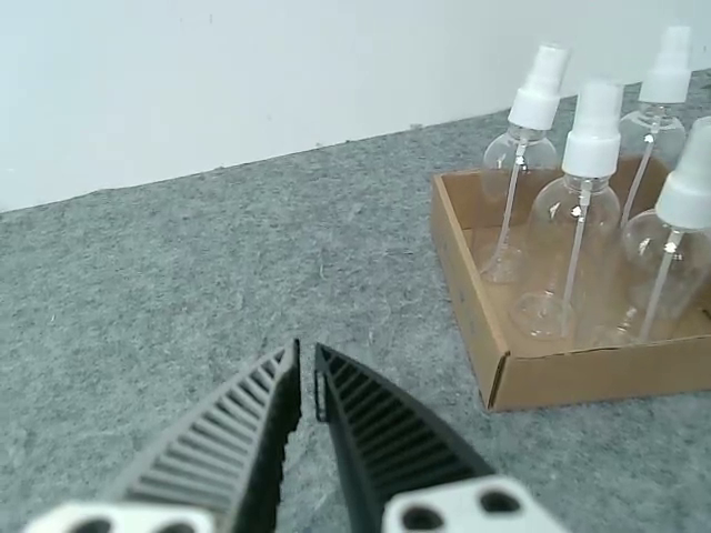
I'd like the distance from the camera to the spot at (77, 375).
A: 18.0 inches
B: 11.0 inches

B: 11.0 inches

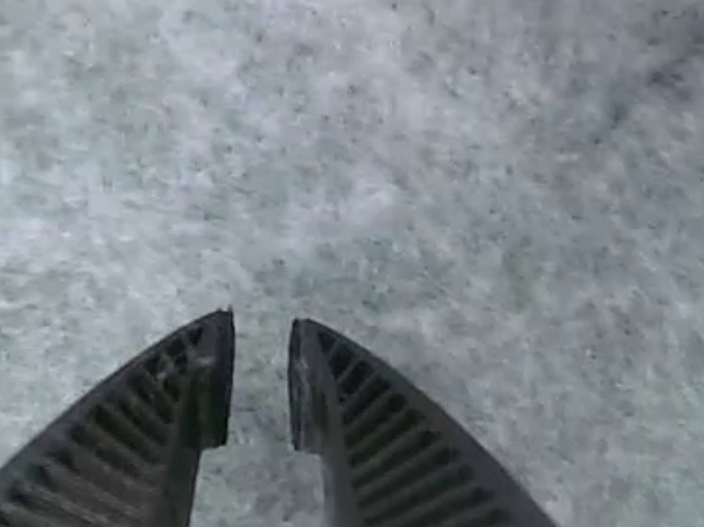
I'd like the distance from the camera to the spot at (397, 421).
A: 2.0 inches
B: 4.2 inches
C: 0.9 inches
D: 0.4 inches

B: 4.2 inches

